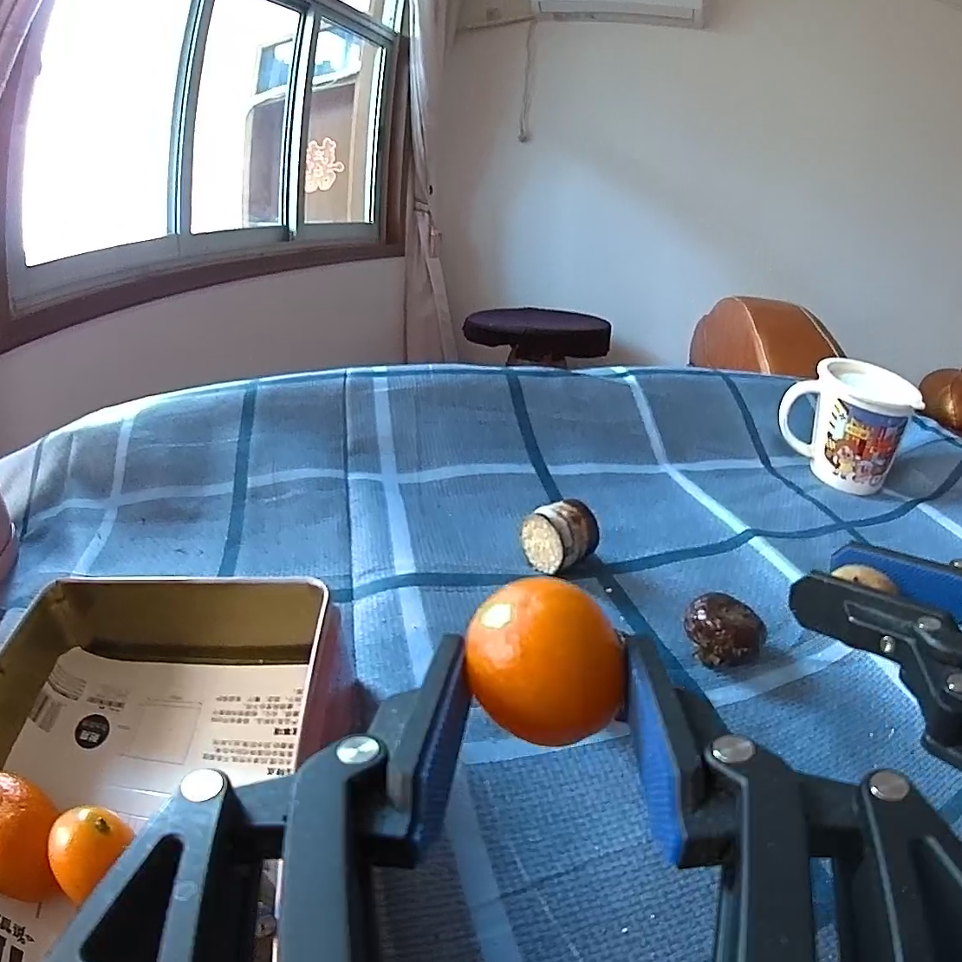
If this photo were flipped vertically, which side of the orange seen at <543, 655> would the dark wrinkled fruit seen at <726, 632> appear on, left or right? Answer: right
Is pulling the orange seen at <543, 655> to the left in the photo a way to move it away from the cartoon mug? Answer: yes
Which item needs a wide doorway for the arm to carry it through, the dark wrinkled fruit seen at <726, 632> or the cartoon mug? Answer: the cartoon mug
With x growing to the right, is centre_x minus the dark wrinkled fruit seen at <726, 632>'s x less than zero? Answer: yes
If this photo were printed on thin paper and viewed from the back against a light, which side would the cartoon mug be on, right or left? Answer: left
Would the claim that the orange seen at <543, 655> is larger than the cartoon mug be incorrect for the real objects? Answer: yes
